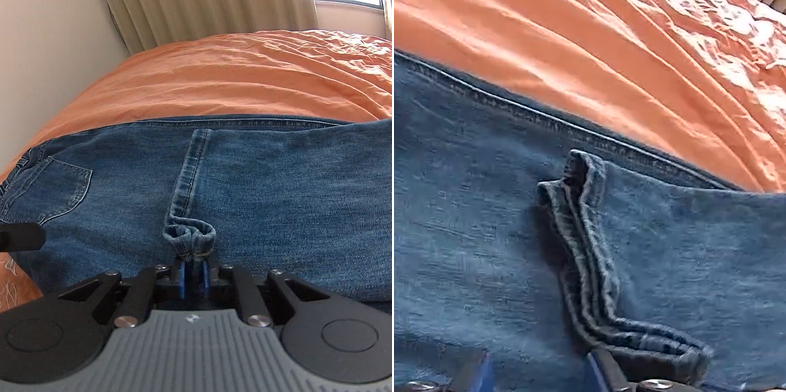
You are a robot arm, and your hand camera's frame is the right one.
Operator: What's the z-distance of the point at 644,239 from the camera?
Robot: 36.2 cm
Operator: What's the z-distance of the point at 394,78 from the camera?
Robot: 31.6 cm
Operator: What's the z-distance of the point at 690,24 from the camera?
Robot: 76.4 cm
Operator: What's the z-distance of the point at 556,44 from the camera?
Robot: 48.3 cm
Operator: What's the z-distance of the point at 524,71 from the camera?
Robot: 42.0 cm
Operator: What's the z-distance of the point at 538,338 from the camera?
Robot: 25.2 cm
